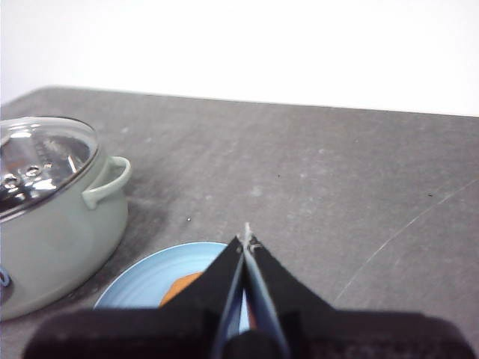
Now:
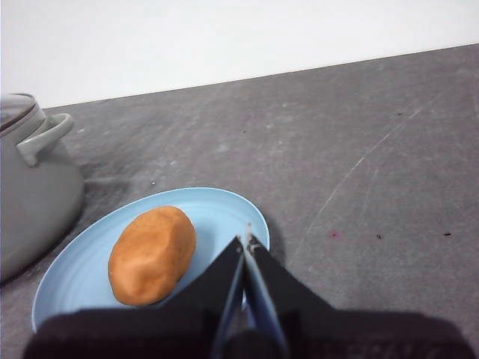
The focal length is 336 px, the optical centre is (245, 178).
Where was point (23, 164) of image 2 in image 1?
[84, 206]
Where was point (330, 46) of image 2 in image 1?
[376, 91]
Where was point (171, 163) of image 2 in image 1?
[207, 197]
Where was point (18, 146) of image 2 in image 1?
[83, 193]
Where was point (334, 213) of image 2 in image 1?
[351, 303]
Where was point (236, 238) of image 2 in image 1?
on the gripper
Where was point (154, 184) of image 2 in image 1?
[189, 220]
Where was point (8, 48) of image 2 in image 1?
[64, 29]
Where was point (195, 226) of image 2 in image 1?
hidden
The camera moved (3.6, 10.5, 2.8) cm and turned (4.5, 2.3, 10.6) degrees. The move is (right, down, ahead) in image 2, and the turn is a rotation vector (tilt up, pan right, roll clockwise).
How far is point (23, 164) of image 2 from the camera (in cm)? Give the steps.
In image 1: (84, 206)
Lens distortion: small
With the camera's turn undone = (84, 206) rotated by (-4.5, -2.3, -10.6) degrees = (76, 265)
Shift in y = 265 - 164 = 101 px
Pixels from centre = 265 - 178 = 87 px
Depth = (focal length * move down - pixels from centre * move ahead) / shift = (336 * 10.5 - 87 * 2.8) / 101 = (3528 - 243.6) / 101 = 3284.4 / 101 = 32.5 cm
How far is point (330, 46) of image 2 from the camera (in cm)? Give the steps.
In image 1: (376, 91)
Lens distortion: small
With the camera's turn undone = (376, 91) rotated by (-4.5, -2.3, -10.6) degrees = (343, 99)
Shift in y = 99 - 46 = 53 px
Pixels from centre = 99 - 178 = -79 px
Depth = (focal length * move down - pixels from centre * move ahead) / shift = (336 * 10.5 - (-79) * 2.8) / 53 = (3528 - (-221.2)) / 53 = 3749.2 / 53 = 70.7 cm
